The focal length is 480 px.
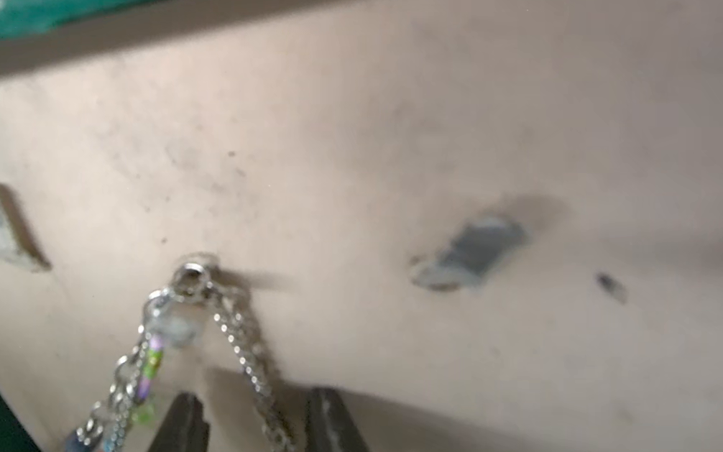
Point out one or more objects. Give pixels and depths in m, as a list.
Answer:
- hook (195, 274): 0.082 m

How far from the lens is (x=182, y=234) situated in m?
0.078

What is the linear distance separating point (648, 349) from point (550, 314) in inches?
0.50

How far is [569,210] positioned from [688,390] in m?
0.031

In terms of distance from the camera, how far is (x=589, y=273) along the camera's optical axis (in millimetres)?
72

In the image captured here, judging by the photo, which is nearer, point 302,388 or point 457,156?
point 457,156

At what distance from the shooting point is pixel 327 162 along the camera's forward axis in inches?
2.65

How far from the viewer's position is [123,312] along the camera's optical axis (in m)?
0.091

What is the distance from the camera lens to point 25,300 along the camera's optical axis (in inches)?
3.61

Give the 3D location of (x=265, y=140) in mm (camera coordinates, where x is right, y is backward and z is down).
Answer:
(-14, -67, -11)

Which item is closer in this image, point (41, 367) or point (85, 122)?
point (85, 122)

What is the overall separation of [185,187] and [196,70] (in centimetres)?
1.9

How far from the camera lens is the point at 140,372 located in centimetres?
8.9

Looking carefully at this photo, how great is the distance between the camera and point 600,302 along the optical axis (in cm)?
7.5

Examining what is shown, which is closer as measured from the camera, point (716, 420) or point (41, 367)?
point (716, 420)

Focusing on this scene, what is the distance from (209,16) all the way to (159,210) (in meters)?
0.033

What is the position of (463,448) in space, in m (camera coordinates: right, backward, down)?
(0.016, -0.098, 0.035)

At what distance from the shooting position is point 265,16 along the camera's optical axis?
56 millimetres
